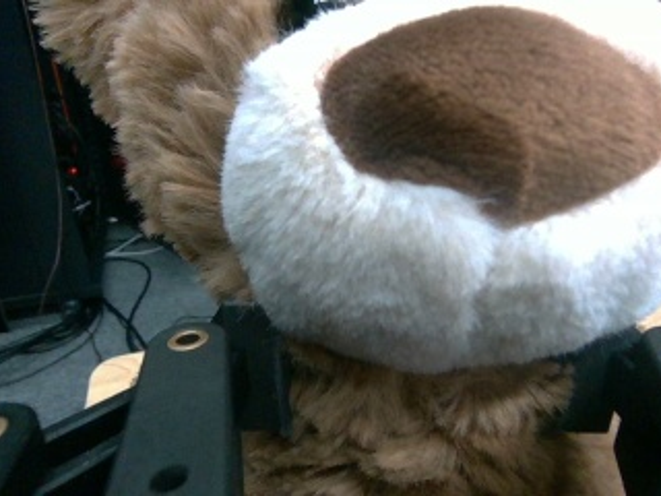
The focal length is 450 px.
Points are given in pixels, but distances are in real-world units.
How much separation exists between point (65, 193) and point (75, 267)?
23.7cm

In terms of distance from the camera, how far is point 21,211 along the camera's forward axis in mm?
1289

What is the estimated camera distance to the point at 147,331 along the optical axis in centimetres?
144.4

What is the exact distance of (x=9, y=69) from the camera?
1.122 m

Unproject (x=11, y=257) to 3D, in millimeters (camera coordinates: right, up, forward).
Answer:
(-899, -26, 1339)

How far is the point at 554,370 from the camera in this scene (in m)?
0.071

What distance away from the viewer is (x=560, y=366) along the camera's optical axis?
0.071m

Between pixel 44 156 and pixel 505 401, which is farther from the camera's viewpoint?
pixel 44 156

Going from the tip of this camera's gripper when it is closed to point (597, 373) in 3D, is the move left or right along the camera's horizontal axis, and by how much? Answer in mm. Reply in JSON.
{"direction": "right", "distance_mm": 26}

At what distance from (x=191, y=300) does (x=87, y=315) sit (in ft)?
1.017

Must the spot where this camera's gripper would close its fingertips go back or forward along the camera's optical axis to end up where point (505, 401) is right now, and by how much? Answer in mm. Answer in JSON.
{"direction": "back", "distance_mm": 41}

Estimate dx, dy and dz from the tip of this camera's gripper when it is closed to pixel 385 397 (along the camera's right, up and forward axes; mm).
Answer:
(-10, -18, -38)

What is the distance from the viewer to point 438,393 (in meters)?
0.073

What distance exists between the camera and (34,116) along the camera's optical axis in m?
1.184

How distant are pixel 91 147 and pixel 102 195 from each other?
195mm

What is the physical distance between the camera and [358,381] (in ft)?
0.248

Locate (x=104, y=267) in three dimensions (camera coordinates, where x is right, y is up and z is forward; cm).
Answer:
(-83.9, -7.3, 174.1)

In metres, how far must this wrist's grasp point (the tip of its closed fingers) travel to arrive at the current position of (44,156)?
1.383

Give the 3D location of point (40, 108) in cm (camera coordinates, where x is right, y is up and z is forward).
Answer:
(-72.3, 34.9, 117.8)

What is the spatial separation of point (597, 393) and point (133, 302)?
166.0cm

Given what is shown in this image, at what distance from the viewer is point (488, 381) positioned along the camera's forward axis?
7.2cm

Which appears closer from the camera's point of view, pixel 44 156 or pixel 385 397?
pixel 385 397

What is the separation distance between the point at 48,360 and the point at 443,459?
1.530m
